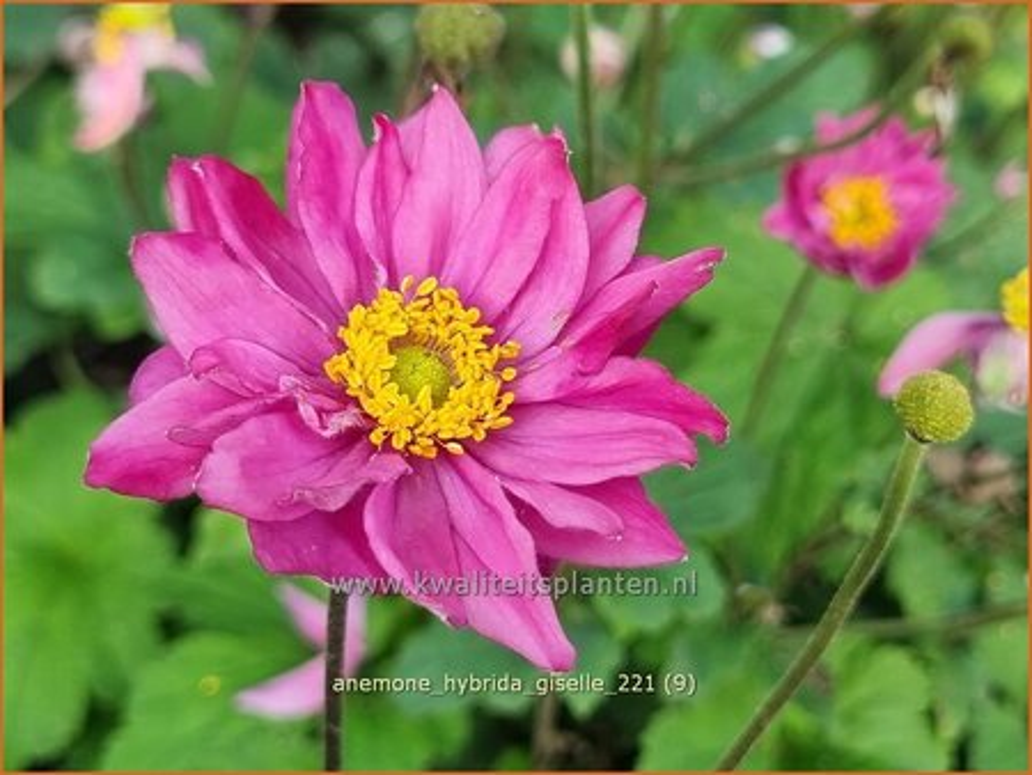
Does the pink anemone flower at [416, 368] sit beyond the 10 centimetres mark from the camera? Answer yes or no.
yes
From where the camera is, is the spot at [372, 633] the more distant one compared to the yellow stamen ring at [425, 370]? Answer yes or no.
yes
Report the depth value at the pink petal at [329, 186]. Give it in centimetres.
Roughly 24.9 centimetres from the viewpoint.
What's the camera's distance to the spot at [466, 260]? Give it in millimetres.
The camera is 255 millimetres from the spot at [466, 260].
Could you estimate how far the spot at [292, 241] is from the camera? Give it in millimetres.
Around 253 millimetres.
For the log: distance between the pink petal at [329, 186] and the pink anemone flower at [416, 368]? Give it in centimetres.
It's about 2.4 centimetres.
